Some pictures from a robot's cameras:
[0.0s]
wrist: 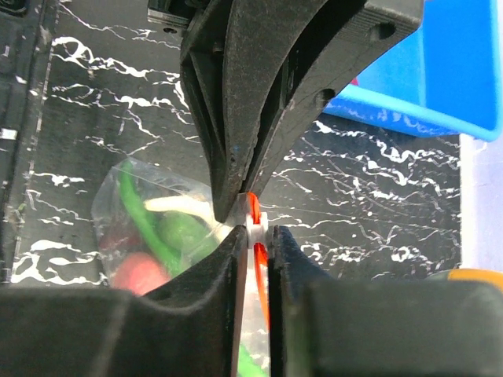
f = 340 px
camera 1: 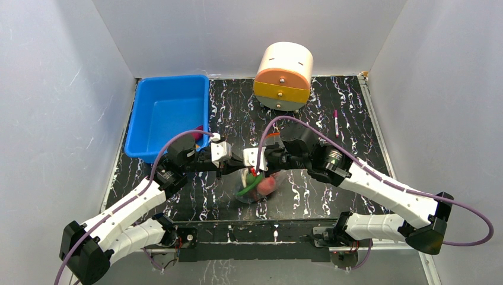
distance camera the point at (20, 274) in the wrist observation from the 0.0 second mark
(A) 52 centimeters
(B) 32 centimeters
(B)
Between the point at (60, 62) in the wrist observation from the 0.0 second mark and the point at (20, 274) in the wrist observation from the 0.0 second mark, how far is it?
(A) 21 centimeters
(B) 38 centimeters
(A)
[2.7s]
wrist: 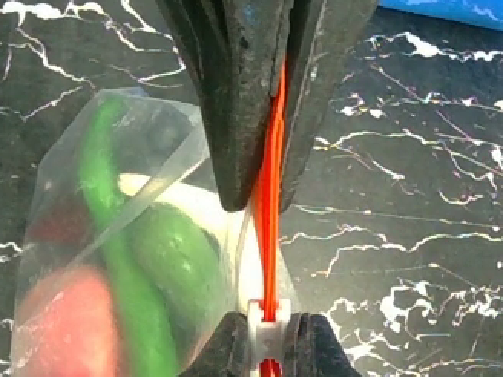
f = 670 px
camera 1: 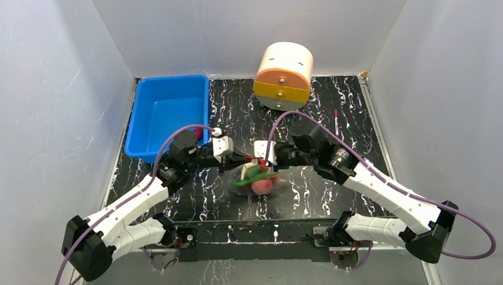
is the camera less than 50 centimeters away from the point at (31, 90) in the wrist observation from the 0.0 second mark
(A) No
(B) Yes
(B)
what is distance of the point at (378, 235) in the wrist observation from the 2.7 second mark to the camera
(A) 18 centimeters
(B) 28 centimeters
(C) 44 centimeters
(C)
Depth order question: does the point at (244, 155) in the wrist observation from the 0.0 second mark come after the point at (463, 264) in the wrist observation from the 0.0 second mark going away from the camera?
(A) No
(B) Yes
(A)
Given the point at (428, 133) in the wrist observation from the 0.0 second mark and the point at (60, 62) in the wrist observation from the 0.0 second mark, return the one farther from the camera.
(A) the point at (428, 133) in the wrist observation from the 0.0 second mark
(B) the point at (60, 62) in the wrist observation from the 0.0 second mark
(A)
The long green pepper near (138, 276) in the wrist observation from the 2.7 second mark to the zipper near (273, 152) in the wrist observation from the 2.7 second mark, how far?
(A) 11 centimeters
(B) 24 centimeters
(B)
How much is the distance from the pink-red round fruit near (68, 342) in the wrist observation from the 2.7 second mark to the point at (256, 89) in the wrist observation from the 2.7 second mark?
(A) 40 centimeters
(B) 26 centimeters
(B)
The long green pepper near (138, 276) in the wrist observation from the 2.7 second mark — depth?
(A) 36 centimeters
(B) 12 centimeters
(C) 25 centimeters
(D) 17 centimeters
(A)
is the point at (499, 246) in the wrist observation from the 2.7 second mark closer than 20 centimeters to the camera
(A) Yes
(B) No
(B)
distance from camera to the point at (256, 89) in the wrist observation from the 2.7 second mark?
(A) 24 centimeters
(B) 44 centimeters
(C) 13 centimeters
(C)
